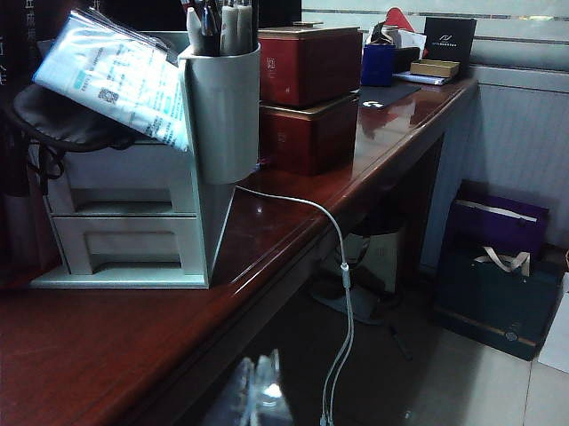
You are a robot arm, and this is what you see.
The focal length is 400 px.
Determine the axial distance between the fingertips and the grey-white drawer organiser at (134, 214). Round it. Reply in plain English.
The axial distance from the jaws to the grey-white drawer organiser at (134, 214) is 21 cm.
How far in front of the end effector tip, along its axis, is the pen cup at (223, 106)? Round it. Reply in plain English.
The fingertips would come level with the pen cup at (223, 106) after a forward move of 22 cm.
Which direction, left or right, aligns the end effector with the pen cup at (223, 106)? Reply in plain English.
Aligning the TCP with the pen cup at (223, 106) requires a shift to the left.
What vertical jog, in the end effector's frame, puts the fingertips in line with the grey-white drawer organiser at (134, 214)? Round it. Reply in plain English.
The TCP, moving up or down in gripper coordinates to center on the grey-white drawer organiser at (134, 214), needs to go 9 cm down.
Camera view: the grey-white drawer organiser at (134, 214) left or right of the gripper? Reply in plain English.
Relative to my fingers, the grey-white drawer organiser at (134, 214) is on my left.
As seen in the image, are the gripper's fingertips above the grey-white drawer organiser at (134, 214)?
No.
